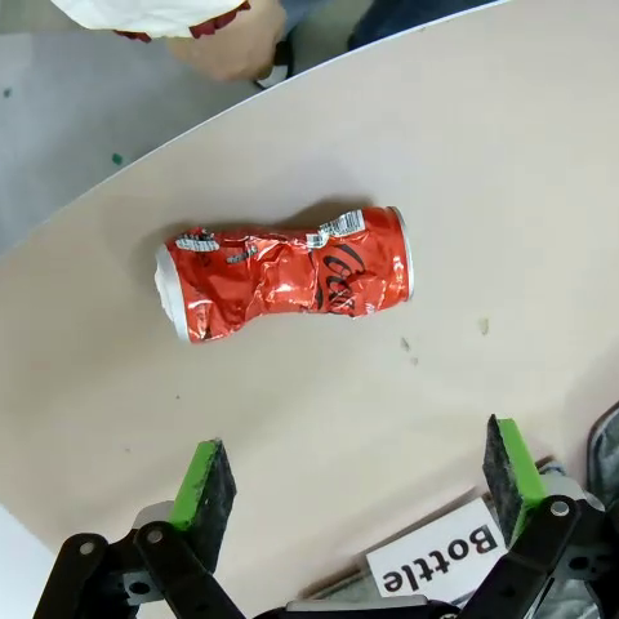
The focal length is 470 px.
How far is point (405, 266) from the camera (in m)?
0.219
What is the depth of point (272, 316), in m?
0.272
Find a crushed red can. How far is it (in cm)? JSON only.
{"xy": [284, 274], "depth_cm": 22.1}
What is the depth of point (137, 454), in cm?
29.7
